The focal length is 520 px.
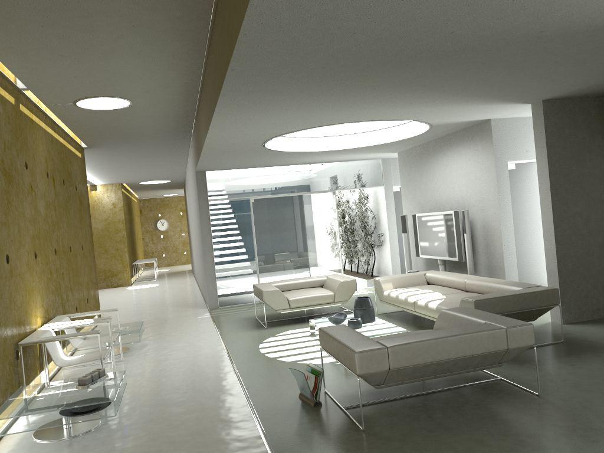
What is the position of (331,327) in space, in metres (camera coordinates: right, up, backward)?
(0.26, -0.89, -4.62)

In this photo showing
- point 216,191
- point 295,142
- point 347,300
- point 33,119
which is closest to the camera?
point 33,119

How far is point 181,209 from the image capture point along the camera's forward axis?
24.9m

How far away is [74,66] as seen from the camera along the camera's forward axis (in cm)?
525

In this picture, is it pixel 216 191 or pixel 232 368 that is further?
pixel 216 191

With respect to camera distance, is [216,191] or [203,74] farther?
[216,191]

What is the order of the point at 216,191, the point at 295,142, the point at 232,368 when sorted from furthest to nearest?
1. the point at 216,191
2. the point at 295,142
3. the point at 232,368

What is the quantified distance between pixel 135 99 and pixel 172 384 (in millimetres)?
3634

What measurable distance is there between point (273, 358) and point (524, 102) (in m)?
4.27

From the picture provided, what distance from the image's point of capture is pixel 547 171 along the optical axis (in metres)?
6.28

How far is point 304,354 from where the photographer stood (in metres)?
6.04

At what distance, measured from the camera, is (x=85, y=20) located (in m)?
4.18

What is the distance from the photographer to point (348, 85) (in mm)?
4668

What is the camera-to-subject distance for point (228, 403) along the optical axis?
182 inches

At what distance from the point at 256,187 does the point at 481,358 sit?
710 centimetres

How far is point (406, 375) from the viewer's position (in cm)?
391

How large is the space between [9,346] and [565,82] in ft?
19.6

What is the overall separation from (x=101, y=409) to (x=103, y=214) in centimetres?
1338

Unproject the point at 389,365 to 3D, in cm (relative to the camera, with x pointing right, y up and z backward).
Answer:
(63, -101, -379)

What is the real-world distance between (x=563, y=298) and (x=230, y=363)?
403 centimetres

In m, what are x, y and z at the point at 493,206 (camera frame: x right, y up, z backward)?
(2.71, 0.29, -7.39)

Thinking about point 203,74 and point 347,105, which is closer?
point 347,105

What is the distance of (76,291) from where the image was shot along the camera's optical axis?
25.9ft
